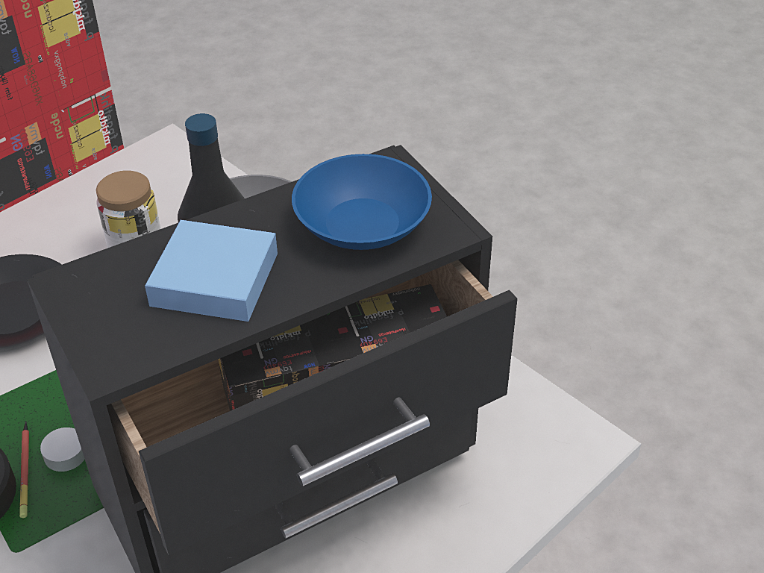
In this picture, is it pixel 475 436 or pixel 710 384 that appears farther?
pixel 710 384

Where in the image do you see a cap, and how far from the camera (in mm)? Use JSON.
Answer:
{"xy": [62, 450], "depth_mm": 1128}

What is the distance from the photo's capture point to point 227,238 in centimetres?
91.3

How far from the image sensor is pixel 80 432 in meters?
1.010

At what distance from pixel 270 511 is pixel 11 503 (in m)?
0.286

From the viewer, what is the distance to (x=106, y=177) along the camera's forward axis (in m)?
1.298

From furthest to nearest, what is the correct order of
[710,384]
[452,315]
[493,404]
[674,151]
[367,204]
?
[674,151], [710,384], [493,404], [367,204], [452,315]

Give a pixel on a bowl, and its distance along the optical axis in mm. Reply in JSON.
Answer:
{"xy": [361, 201], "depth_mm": 980}

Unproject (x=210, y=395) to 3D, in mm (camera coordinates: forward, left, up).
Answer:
(1001, 158, -100)

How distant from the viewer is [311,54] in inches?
126.57

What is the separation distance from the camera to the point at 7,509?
109.1cm

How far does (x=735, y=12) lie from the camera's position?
3367 mm

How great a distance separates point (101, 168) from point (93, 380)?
2.387ft

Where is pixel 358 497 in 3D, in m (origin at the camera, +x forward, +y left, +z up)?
(1.009, 0.022, -0.195)

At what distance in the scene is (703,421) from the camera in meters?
2.209

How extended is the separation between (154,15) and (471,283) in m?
2.679

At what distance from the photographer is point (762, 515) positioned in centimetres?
204.7

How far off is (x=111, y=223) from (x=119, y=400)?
0.463m

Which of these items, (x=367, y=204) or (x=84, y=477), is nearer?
(x=367, y=204)
